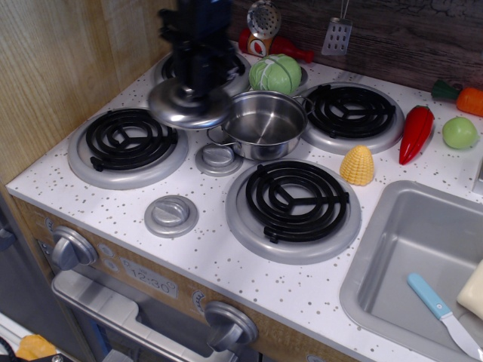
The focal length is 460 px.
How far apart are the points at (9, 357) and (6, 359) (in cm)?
0.2
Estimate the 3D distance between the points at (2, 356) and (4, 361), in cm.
0.3
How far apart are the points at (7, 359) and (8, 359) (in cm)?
0.0
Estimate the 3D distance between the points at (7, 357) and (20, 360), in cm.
0.8
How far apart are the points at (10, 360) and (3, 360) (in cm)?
0.4
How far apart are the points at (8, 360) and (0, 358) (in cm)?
0.5
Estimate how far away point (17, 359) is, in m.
0.250
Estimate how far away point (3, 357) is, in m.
0.250
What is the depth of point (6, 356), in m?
0.251
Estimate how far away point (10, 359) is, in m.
0.250
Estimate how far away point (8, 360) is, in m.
0.249
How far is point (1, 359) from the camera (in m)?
0.250
